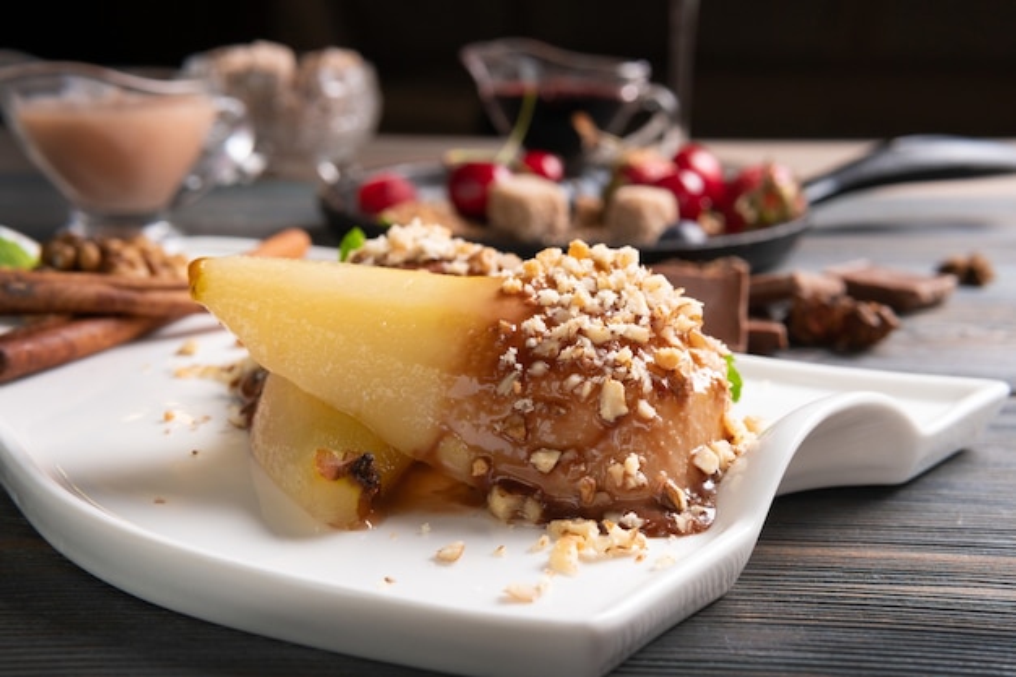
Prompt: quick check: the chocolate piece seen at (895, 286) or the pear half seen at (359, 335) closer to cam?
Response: pear half

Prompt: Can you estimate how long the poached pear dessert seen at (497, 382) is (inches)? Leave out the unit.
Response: 4.2

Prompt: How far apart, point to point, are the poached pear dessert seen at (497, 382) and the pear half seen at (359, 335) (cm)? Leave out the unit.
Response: 2.8

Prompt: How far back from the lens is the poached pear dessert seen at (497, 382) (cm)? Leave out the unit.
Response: 35.7

